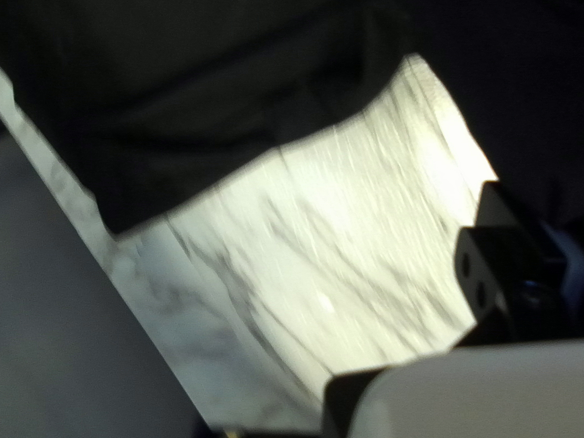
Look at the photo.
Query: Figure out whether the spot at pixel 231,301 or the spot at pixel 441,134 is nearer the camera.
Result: The spot at pixel 441,134.
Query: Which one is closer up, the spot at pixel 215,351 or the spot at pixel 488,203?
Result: The spot at pixel 488,203.
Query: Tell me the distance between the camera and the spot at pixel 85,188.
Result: 59.0 cm.
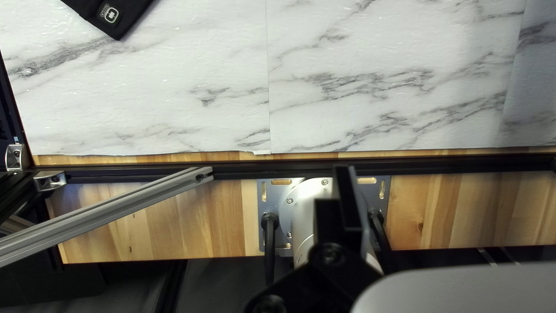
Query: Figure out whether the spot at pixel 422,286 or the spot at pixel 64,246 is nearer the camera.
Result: The spot at pixel 422,286.
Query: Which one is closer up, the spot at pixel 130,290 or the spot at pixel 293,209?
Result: The spot at pixel 293,209.
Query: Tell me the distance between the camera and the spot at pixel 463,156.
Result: 55.0 cm.
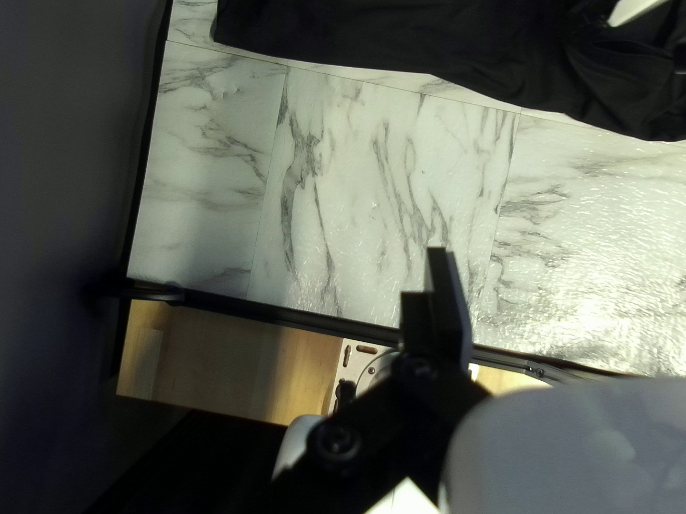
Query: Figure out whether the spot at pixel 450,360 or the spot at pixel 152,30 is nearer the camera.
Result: The spot at pixel 450,360.
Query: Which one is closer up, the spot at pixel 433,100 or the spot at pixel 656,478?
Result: The spot at pixel 656,478.
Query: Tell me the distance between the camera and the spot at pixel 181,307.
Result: 70.0 cm.
